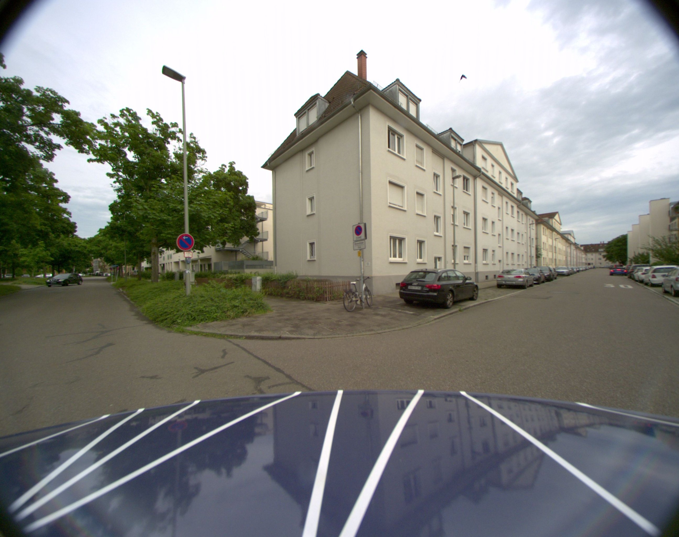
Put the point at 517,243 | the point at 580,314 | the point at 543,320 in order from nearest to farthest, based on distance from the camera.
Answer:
the point at 543,320, the point at 580,314, the point at 517,243

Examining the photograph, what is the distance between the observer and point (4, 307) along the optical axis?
1251 centimetres

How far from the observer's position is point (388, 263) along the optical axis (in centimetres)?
1303

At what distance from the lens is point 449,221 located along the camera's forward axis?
18181 mm

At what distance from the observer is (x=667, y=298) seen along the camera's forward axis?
12.5 m

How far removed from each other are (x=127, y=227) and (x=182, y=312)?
25248mm

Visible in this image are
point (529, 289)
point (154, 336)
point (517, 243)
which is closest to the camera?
point (154, 336)

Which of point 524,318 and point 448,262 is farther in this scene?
point 448,262

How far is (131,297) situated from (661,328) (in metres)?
22.6

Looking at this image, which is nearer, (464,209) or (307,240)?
(307,240)

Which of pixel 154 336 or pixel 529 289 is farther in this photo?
pixel 529 289

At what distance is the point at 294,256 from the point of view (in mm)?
17601

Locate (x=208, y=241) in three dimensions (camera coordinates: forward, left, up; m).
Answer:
(11.83, 6.56, 1.49)

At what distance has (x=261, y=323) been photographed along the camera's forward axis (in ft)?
24.0

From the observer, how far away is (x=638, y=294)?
14239mm

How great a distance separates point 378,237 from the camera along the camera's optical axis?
492 inches

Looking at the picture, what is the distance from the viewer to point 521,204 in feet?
107

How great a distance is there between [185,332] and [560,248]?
89.2 meters

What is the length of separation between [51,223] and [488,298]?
126 ft

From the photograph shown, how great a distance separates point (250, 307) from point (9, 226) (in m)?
30.5

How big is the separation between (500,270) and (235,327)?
30.2m

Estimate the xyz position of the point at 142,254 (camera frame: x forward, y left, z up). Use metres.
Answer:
(30.20, 25.09, 2.10)

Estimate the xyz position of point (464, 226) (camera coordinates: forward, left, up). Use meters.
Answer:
(20.39, -10.58, 3.83)
